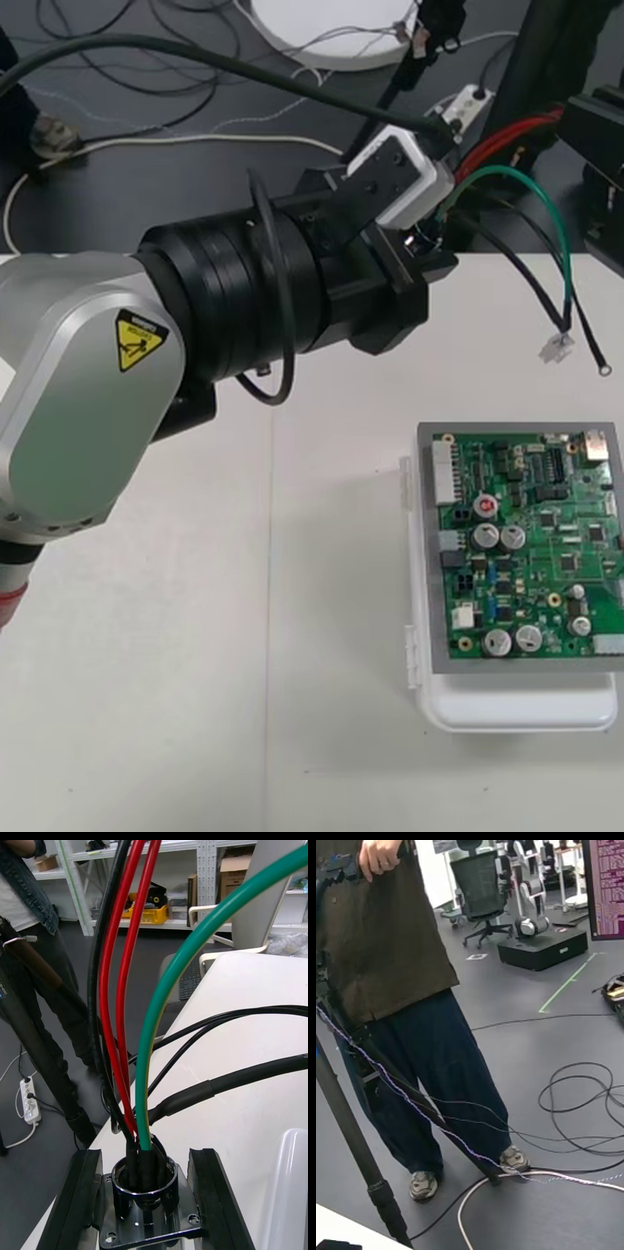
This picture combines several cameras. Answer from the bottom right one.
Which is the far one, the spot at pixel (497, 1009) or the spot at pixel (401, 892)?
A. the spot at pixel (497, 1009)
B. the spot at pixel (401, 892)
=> A
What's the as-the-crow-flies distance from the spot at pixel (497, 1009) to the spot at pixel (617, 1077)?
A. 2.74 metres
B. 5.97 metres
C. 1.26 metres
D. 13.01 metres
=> C
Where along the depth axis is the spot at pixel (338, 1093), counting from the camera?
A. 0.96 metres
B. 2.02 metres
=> A
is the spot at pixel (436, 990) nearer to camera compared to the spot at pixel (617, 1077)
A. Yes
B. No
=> A
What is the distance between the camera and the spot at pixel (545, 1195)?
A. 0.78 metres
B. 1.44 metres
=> B
